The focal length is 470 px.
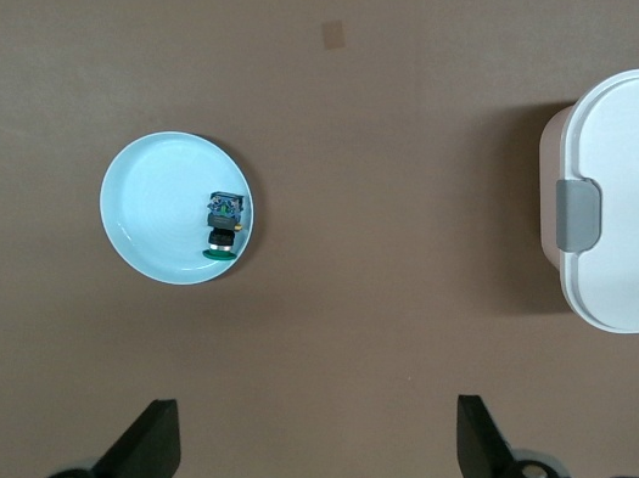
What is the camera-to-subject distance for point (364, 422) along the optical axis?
0.634 m

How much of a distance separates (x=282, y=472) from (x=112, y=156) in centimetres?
47.6

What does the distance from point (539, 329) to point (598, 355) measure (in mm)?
86

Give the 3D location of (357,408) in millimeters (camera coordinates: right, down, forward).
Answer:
(51, 225, 629)

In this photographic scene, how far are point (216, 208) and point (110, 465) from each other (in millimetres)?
452

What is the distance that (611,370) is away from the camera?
0.583 m

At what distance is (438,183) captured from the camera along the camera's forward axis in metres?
0.553

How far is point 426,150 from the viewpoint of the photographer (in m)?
0.546

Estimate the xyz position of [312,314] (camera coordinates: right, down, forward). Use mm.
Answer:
(-8, 96, 606)

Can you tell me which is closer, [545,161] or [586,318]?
[586,318]

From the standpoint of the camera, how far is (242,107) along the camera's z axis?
0.555 metres

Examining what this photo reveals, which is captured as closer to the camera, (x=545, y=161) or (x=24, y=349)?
(x=545, y=161)

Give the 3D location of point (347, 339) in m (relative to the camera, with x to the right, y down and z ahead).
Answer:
(0.037, 0.130, 0.609)

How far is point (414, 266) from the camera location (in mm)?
579

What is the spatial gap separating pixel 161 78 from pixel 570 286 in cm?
49.4

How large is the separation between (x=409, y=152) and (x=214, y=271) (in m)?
0.275

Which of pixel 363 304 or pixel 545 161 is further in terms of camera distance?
pixel 363 304

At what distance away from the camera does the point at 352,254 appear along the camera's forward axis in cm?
58.3

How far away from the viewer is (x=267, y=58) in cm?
54.0

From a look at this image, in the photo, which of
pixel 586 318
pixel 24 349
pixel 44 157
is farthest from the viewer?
pixel 24 349

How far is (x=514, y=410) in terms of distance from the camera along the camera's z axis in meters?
0.609

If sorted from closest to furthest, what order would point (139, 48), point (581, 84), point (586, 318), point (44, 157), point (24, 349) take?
1. point (586, 318)
2. point (581, 84)
3. point (139, 48)
4. point (44, 157)
5. point (24, 349)

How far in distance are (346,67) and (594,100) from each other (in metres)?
0.266
